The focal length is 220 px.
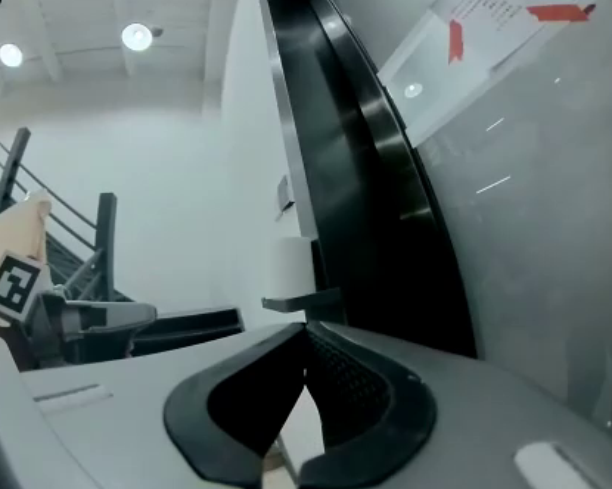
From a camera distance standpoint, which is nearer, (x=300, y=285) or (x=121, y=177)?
(x=300, y=285)

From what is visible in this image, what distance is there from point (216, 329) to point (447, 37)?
247.4 cm

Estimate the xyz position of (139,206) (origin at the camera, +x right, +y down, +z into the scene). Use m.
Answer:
(-2.695, -0.531, 3.064)

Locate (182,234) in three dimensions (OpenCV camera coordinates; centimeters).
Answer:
(-195.1, -11.1, 325.3)

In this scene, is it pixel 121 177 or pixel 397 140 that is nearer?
pixel 397 140

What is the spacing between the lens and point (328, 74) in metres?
0.536

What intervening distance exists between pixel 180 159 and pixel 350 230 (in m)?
4.044

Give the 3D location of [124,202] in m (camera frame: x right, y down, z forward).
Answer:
(-2.951, -0.591, 2.978)

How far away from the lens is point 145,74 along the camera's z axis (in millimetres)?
3353

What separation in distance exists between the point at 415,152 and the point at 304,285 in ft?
1.179

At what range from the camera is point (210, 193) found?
3.499m

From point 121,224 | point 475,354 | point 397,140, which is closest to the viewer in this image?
point 475,354

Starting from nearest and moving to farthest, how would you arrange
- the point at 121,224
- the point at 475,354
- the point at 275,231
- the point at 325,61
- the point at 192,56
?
the point at 475,354
the point at 325,61
the point at 275,231
the point at 121,224
the point at 192,56

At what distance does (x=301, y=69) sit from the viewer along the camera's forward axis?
1.647 ft

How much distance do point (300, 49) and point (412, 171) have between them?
51.6 centimetres

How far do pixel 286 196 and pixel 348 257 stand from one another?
0.296m

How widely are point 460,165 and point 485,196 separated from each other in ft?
0.244

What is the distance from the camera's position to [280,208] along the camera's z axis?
0.695m

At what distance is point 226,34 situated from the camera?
2.760 metres

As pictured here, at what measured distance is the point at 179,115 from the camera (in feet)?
11.618

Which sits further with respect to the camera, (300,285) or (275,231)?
(275,231)

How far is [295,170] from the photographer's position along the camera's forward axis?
0.462 metres

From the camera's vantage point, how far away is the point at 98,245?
68.43 inches
